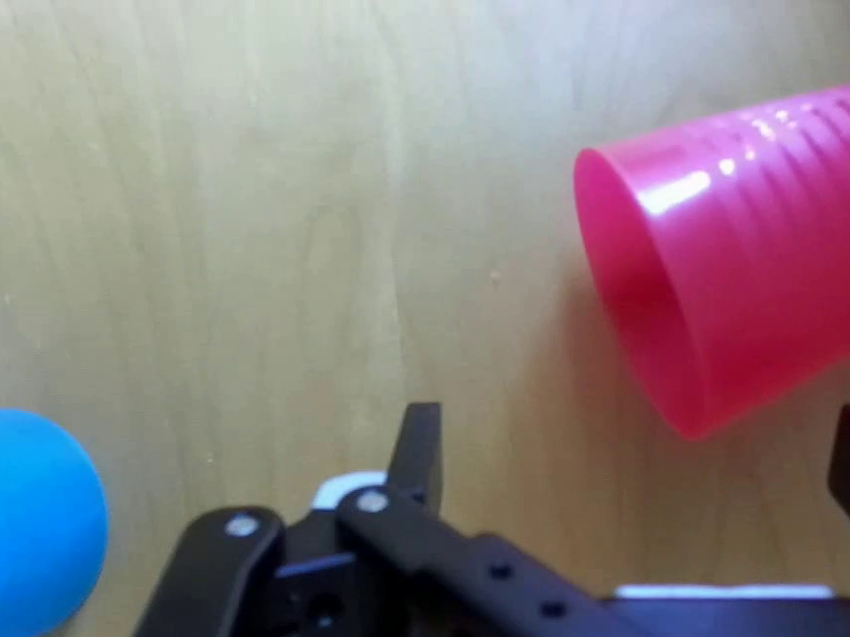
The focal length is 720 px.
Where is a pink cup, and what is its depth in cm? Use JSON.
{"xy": [793, 218], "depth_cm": 14.9}
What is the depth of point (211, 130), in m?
0.23
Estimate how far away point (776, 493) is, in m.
0.21
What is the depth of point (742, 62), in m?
0.22
